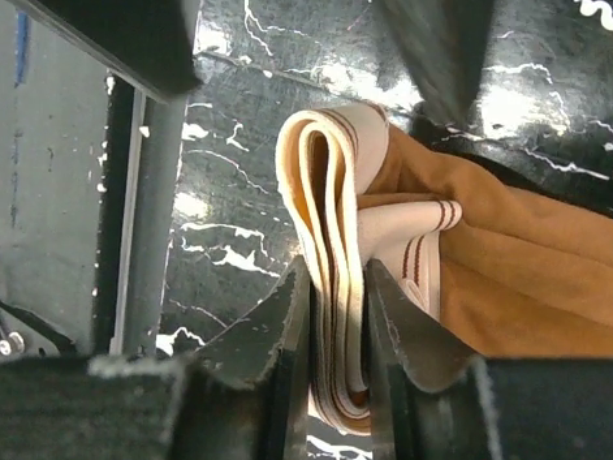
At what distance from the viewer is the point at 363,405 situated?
4.75 inches

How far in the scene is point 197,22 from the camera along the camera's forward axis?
201 millimetres

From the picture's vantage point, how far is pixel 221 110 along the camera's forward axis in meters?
0.20

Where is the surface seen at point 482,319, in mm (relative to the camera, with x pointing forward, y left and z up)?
(148, -52, -26)

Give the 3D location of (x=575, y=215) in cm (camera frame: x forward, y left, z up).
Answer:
(14.0, -7.7, 0.4)

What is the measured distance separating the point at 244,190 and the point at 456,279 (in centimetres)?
9.5

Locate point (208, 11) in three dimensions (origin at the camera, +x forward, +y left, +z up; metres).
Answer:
(0.196, 0.038, 0.085)

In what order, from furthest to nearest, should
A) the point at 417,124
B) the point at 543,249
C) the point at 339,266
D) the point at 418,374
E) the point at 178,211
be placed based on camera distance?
the point at 178,211 → the point at 417,124 → the point at 543,249 → the point at 339,266 → the point at 418,374

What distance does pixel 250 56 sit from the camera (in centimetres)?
19.2

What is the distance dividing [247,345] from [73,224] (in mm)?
209

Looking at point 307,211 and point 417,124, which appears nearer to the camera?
point 307,211

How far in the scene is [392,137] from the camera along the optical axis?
149 mm

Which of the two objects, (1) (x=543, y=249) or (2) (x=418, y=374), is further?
(1) (x=543, y=249)

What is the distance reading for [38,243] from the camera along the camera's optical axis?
28.1 centimetres

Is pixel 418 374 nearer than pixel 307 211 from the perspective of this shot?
Yes

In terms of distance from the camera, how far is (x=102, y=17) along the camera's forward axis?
10.4 centimetres

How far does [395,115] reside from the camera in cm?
16.8

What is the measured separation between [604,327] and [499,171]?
0.178 ft

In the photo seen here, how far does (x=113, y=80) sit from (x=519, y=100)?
0.569ft

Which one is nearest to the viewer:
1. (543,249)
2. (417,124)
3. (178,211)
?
(543,249)

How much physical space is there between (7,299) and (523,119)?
0.29m

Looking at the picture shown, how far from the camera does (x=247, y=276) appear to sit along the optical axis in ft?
0.71

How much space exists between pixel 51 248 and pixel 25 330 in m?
0.05
